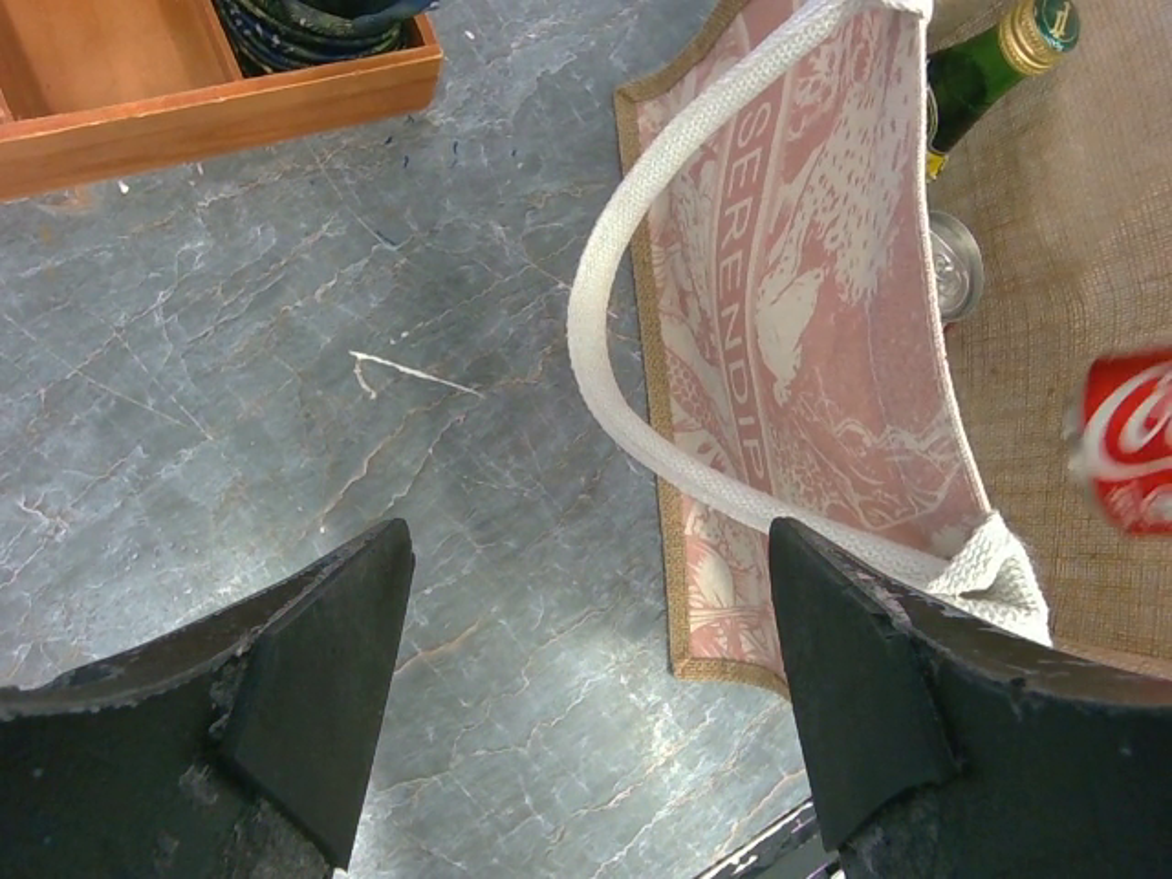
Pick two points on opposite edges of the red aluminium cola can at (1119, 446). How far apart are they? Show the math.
Real span: about 7.4 cm
Endpoints: (1119, 356), (1119, 526)
Span in the image = 526 - 356 = 170 px
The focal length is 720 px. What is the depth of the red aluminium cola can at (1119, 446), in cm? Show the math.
Distance = focal length * real span / span in the image = 720 * 7.4 / 170 = 31.3 cm
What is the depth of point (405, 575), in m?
0.14
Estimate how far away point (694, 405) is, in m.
0.39
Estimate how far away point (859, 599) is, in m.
0.10
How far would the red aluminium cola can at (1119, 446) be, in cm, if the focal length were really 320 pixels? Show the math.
Distance = focal length * real span / span in the image = 320 * 7.4 / 170 = 13.9 cm
